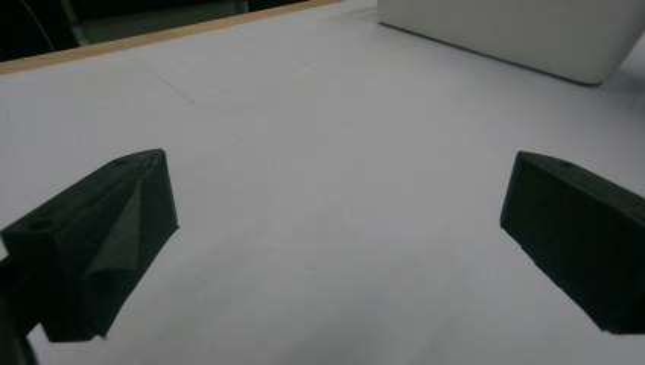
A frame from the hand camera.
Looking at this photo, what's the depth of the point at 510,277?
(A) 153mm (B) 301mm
A
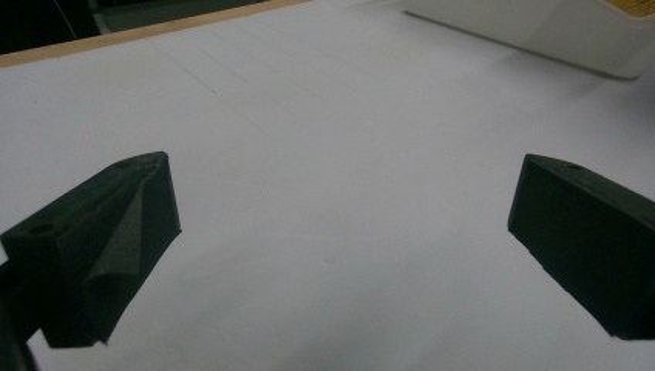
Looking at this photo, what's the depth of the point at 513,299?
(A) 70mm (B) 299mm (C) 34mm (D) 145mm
D
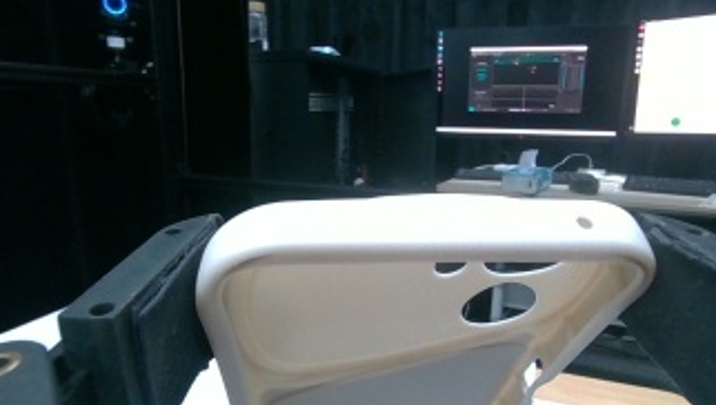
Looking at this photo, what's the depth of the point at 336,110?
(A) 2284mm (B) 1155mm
A
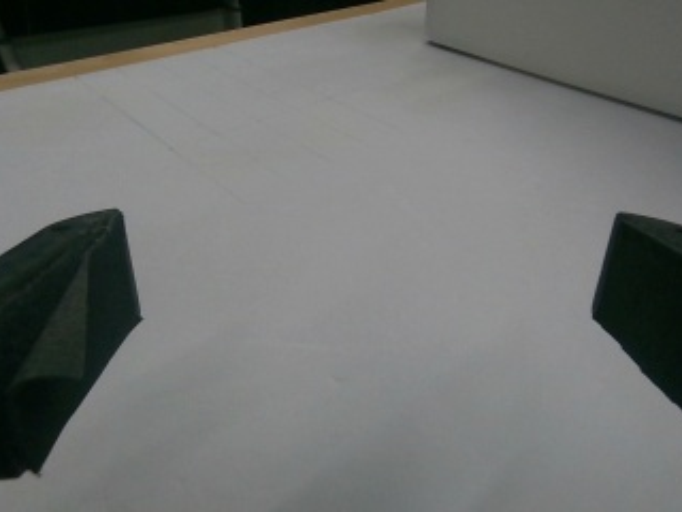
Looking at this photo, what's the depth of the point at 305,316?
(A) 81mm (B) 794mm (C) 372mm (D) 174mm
D
